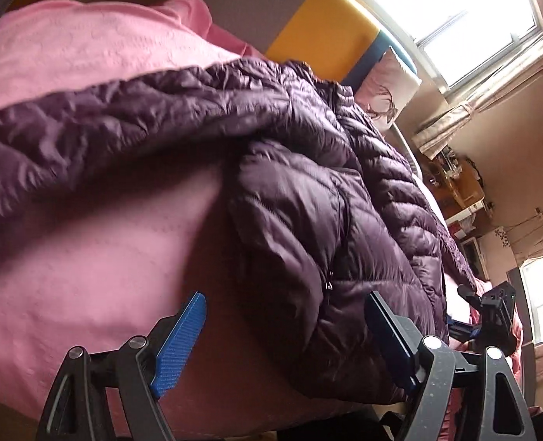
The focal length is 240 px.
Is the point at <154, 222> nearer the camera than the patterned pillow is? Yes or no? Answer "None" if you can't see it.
Yes

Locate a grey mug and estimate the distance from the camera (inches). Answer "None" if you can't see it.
None

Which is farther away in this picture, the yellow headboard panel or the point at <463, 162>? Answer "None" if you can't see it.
The point at <463, 162>, it's more distant.

